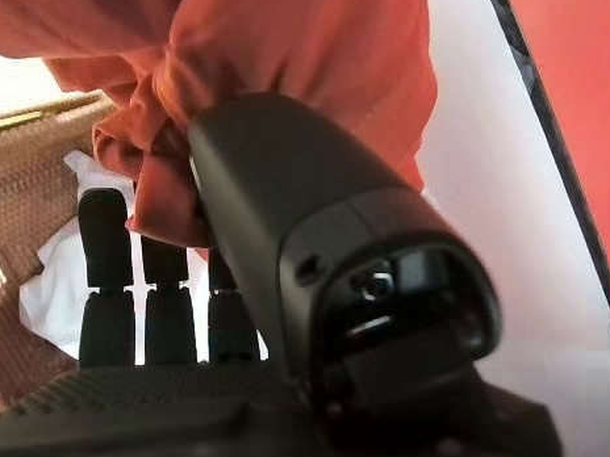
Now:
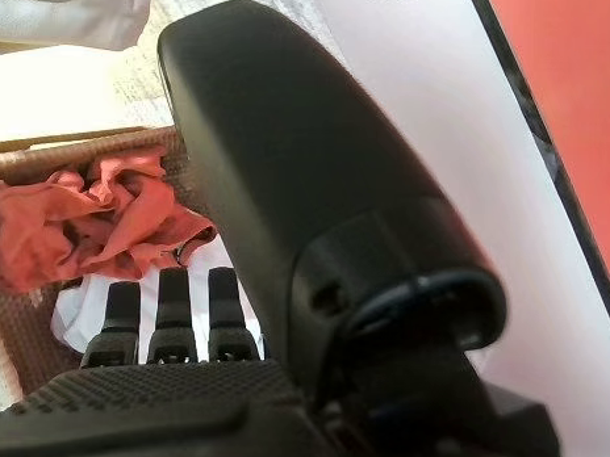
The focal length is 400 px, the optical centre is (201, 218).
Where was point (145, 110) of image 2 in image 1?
hidden
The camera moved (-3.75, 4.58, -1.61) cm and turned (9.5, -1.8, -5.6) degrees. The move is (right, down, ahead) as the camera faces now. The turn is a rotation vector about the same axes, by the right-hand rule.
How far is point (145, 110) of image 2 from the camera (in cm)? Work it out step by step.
Same point in image 1: hidden, so can't triangulate
Estimated depth: about 90.8 cm
